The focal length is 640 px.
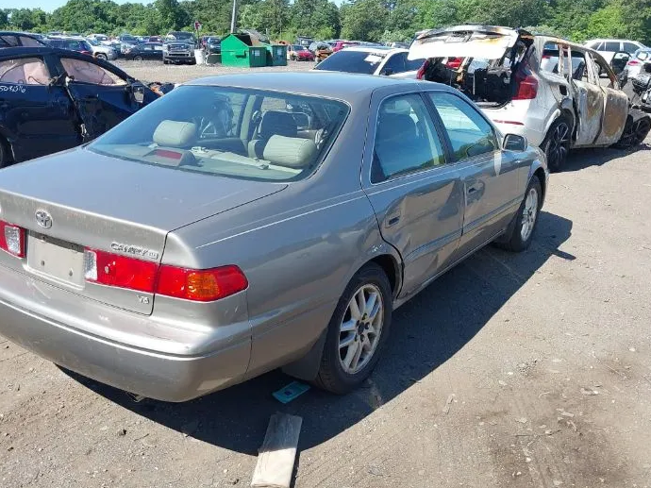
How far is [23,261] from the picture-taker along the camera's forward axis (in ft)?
9.52

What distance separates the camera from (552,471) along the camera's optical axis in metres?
3.00

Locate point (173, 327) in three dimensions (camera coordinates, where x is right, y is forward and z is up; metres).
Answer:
(-0.61, 2.54, -0.33)

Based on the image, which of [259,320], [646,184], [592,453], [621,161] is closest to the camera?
[259,320]

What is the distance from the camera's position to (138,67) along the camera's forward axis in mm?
33456

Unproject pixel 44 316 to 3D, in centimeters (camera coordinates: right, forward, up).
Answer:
(-121, 274, -31)

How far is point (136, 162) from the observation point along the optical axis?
3.26 m

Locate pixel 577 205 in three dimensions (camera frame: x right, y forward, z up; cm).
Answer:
(313, 792, 48)

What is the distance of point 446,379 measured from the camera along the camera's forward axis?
12.3ft

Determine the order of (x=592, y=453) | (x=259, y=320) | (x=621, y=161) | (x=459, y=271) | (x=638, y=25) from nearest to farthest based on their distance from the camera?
1. (x=259, y=320)
2. (x=592, y=453)
3. (x=459, y=271)
4. (x=621, y=161)
5. (x=638, y=25)

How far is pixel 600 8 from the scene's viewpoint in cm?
7525

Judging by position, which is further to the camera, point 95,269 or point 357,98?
point 357,98

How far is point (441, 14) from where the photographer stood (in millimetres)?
78851

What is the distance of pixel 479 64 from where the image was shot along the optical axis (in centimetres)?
950

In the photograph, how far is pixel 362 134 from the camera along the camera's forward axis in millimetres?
3445

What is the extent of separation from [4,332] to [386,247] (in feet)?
6.30

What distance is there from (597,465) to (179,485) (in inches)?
77.5

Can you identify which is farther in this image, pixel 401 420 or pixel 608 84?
pixel 608 84

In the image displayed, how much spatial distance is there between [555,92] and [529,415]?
21.1 feet

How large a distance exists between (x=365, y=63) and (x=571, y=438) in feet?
33.2

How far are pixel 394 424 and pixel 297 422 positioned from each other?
524 millimetres

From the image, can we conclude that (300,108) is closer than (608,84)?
Yes

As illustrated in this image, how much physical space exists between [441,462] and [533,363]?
4.27ft
